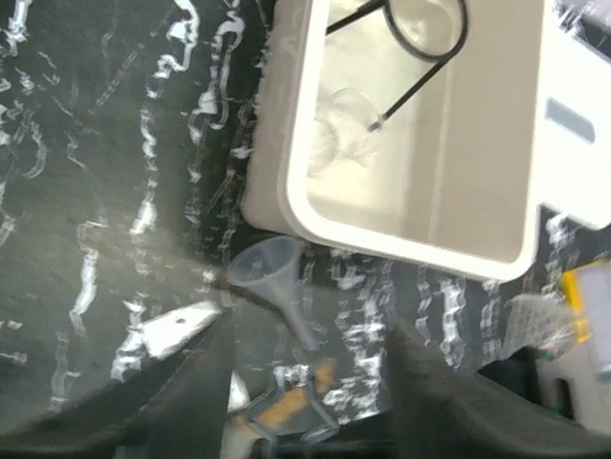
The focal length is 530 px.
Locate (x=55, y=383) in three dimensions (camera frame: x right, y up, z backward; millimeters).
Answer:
(-179, -111, -378)

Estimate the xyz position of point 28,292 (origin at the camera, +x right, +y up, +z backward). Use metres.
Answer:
(-0.195, -0.045, -0.376)

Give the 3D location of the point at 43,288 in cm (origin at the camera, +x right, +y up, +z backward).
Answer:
(-18.7, -4.3, -38.1)

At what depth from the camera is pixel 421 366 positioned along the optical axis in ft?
0.339

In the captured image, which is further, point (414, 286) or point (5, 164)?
point (414, 286)

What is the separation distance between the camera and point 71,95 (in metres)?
0.403

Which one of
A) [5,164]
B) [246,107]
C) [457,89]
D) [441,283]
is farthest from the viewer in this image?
[441,283]

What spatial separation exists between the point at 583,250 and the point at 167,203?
51.5cm

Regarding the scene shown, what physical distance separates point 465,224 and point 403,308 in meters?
0.111

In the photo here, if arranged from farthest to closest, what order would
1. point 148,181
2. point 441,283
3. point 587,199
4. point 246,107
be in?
point 587,199, point 441,283, point 246,107, point 148,181

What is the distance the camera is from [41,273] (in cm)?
38.1

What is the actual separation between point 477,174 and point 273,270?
19.6cm

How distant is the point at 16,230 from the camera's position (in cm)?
37.7

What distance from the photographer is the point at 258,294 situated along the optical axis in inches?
17.81

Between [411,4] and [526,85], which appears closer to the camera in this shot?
[526,85]

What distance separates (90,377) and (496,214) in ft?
1.117

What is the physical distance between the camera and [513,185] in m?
0.426

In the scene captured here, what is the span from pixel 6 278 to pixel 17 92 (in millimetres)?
132

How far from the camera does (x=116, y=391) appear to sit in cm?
9.1

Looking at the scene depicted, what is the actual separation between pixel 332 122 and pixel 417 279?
177 mm

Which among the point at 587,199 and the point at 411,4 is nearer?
the point at 411,4

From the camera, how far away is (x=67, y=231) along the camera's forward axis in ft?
1.286

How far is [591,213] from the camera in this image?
656 millimetres
